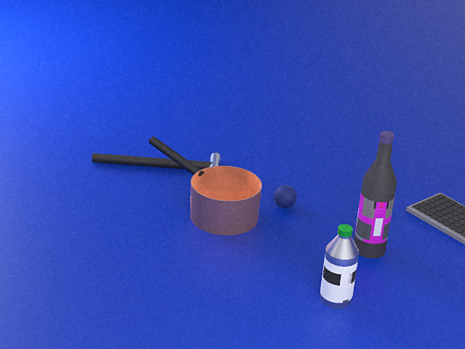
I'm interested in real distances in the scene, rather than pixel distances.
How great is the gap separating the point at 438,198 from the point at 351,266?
542 mm

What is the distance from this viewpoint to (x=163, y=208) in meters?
2.31

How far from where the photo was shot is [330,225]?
2.29 metres

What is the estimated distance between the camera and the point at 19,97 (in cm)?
281.6

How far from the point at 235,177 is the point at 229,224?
0.541 ft

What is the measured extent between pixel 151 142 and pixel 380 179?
605 millimetres

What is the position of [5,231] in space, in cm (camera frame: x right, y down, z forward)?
(-52.3, 13.1, 218.2)

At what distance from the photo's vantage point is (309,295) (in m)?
2.04

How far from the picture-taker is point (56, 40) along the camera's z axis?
127.31 inches

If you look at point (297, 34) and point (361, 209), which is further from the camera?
point (297, 34)

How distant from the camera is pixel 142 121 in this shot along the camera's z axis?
272.5 centimetres

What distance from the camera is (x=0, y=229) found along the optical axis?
7.182 feet

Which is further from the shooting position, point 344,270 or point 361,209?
point 361,209

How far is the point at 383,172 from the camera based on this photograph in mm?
2083

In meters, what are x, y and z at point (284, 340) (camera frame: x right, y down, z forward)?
(0.104, 0.333, 1.898)

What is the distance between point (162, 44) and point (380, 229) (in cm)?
138.0
